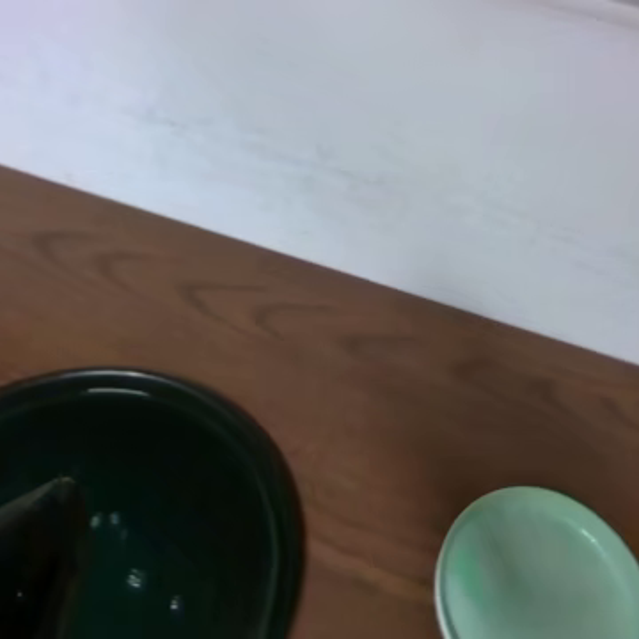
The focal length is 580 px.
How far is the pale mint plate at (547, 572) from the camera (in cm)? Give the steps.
Physical size: about 17.8 cm
Edge pixels: (437, 562), (638, 562)
Size in pixels = 638 - 437 = 201 px
Depth = focal length * physical size / size in pixels = 580 * 17.8 / 201 = 51.4 cm
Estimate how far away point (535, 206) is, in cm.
57.8
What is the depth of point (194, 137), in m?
0.637
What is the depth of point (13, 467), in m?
0.500
